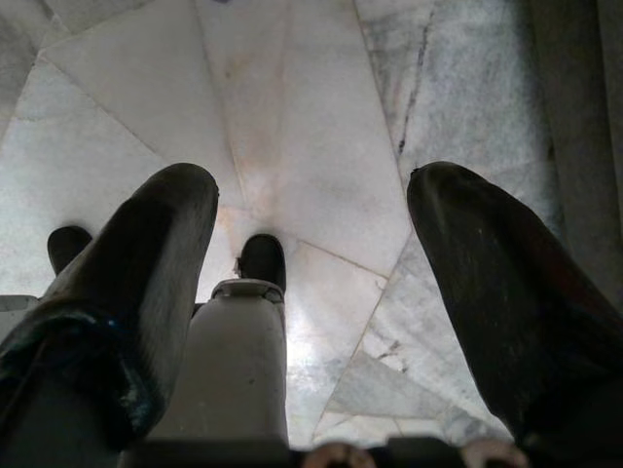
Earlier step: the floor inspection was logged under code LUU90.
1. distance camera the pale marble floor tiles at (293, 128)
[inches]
24.3 in
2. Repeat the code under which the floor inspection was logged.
LUU90
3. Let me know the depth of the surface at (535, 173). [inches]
26.0 in
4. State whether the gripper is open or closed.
Open, with jaws apart
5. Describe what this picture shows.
Two dark gripper fingers are spread apart above a pale, veined marble floor, with a whitish tapered object with a black rounded tip between them and another black rounded tip at the left.
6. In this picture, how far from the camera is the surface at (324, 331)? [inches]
26.2 in
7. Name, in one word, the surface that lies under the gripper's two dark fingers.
Floor
